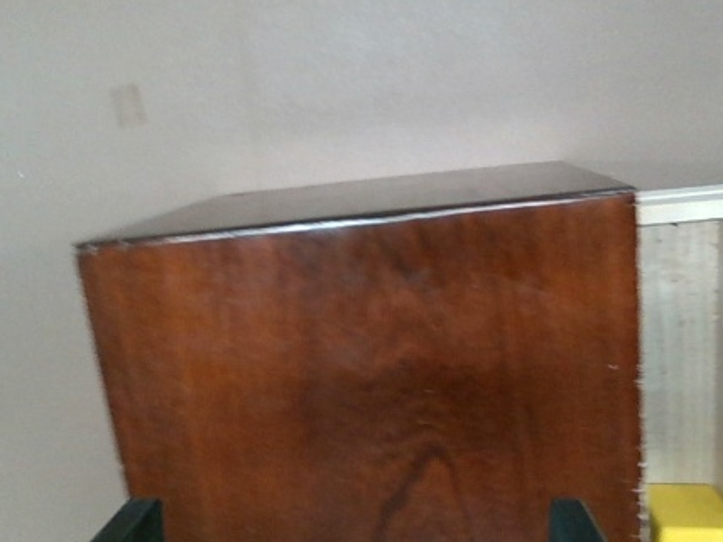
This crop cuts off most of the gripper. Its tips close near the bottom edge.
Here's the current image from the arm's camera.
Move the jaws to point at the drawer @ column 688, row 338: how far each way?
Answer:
Right by 7.4 inches, up by 0.1 inches.
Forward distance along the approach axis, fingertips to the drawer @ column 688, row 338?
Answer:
9.2 inches.
